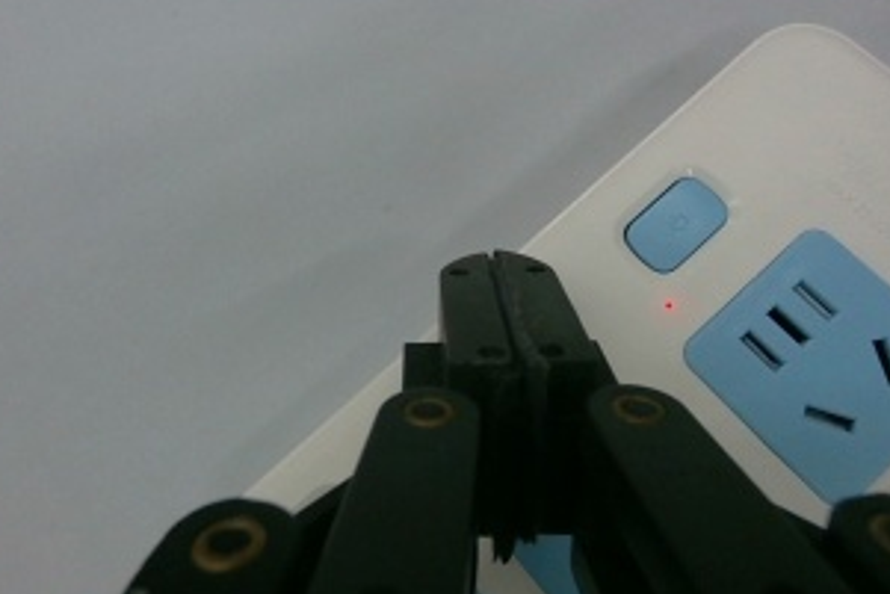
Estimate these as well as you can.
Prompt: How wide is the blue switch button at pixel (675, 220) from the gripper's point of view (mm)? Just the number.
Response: 12

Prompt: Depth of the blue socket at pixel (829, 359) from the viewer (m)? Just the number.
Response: 0.107

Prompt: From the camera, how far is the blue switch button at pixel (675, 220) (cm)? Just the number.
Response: 11.6

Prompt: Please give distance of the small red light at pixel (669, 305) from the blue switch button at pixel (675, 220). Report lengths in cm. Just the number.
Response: 1.6

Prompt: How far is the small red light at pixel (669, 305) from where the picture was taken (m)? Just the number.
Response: 0.112

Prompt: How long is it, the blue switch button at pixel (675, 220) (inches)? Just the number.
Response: 0.7

